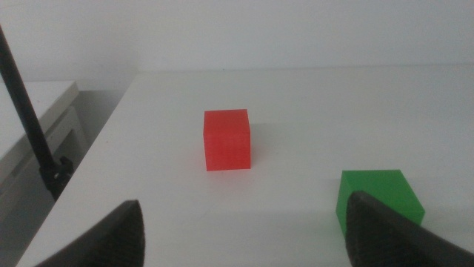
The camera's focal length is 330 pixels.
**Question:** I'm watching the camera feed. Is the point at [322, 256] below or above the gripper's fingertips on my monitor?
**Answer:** Below.

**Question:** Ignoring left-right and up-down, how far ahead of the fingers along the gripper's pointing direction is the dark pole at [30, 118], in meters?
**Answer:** 0.311m.

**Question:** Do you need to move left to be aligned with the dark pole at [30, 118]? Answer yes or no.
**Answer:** Yes.

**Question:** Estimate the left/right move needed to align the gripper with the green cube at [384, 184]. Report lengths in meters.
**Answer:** Right by 0.123m.

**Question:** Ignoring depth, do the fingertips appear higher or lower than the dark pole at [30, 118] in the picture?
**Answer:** Lower.

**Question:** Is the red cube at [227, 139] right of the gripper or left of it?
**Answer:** Left.

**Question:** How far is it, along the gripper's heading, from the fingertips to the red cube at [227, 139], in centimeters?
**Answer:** 23.0cm.

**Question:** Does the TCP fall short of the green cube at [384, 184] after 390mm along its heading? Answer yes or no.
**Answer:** No.

